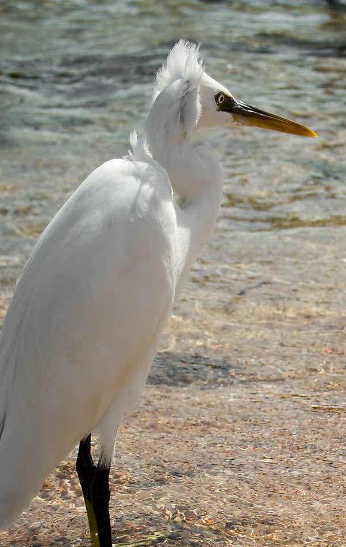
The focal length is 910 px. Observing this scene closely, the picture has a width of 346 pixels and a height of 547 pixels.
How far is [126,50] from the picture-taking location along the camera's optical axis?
9.85 metres

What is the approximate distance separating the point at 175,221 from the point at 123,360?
45 cm

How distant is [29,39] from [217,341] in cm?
715

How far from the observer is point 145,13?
11478 millimetres

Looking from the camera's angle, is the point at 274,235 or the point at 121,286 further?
the point at 274,235

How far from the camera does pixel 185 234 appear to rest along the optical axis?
9.23 ft

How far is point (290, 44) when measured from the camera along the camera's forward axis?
9.81 meters

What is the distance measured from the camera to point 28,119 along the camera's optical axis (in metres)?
7.68

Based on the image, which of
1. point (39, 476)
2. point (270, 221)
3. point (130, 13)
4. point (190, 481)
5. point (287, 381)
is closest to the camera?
point (39, 476)

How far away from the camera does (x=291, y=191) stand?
19.8 feet

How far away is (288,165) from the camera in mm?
6511

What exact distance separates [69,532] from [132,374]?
580 millimetres

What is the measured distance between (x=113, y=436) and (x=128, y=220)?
2.08ft

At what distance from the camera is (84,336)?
2.51 metres

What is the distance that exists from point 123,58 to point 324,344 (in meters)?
6.14

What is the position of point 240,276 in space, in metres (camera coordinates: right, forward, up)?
(0.36, 4.87, -0.02)

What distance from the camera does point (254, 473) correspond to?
3.10 meters

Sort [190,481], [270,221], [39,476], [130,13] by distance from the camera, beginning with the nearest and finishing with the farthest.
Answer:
[39,476], [190,481], [270,221], [130,13]

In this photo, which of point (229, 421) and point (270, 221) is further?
point (270, 221)

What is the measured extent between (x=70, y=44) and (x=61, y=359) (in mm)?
8171

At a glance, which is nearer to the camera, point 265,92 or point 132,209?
point 132,209

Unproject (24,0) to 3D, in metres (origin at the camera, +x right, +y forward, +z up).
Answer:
(-1.98, 12.23, 3.63)

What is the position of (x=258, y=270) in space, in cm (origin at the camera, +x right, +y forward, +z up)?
(47, 493, 2)
